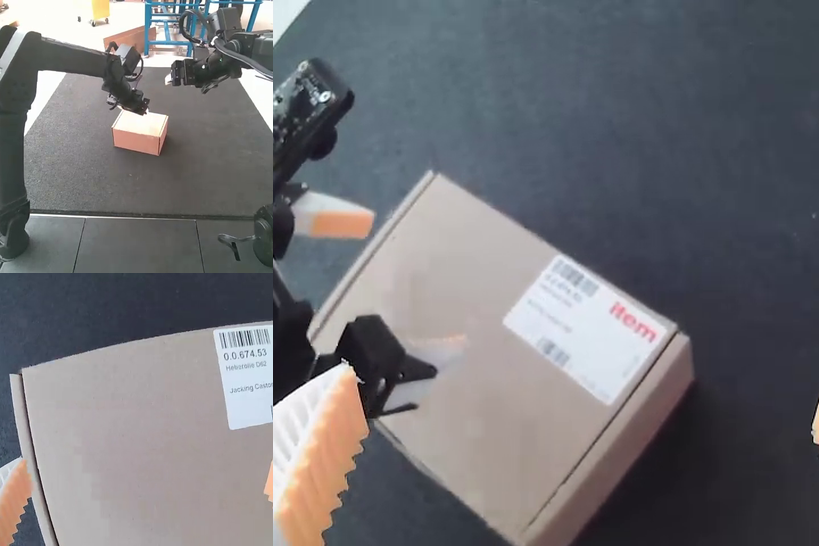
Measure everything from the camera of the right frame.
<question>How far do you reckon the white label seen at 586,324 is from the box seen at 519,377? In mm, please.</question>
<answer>40 mm</answer>
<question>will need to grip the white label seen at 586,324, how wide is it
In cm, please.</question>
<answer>4.5 cm</answer>
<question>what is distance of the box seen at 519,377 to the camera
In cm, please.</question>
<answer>28.8 cm</answer>
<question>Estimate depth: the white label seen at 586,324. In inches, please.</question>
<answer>11.5 in</answer>
